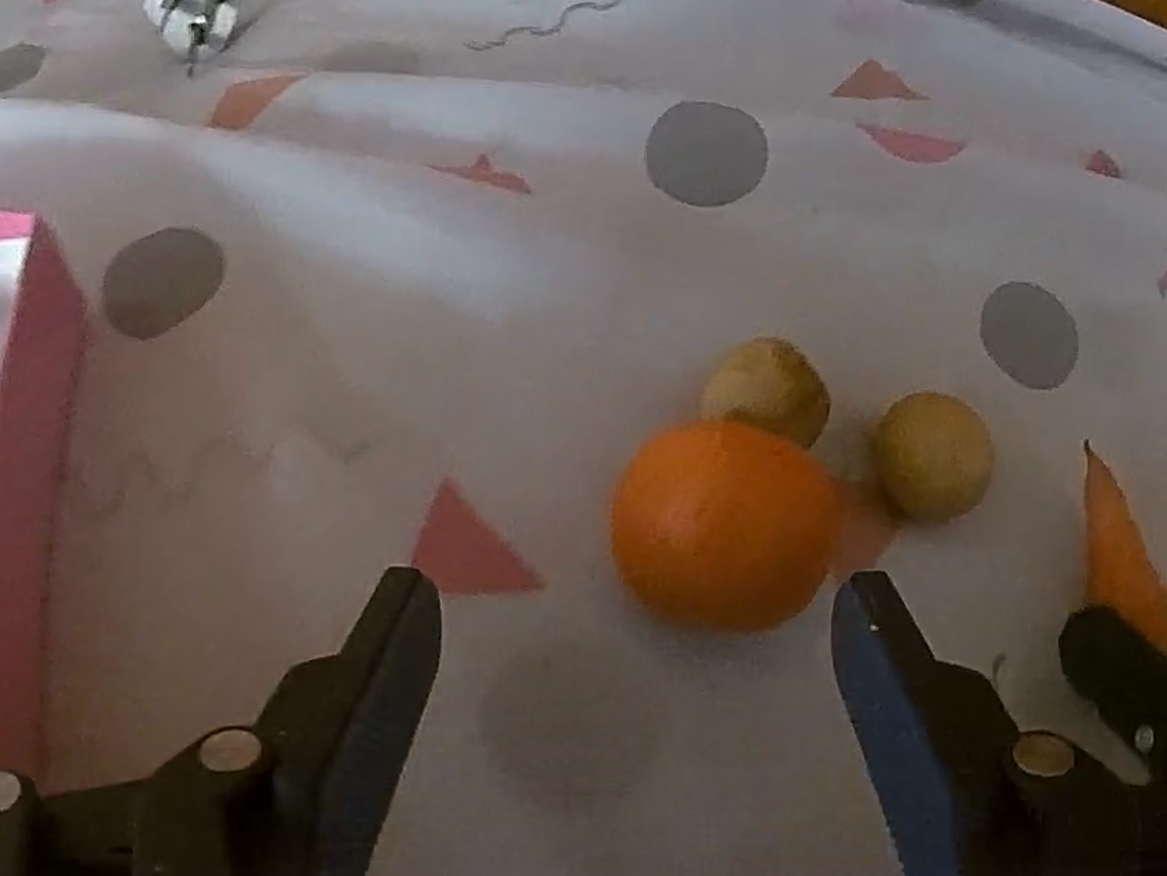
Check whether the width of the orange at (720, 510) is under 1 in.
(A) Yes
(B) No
B
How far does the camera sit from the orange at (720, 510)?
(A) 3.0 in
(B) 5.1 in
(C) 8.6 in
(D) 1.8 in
B
